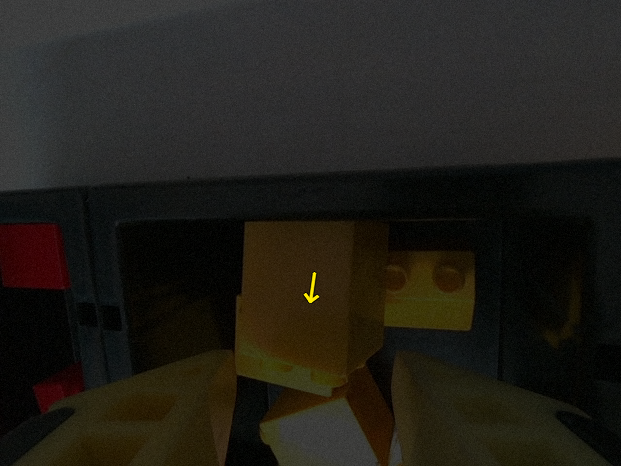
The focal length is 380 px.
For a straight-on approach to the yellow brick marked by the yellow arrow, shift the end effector 0.001 m to the left and 0.013 m up.
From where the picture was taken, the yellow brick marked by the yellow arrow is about 0.097 m away.
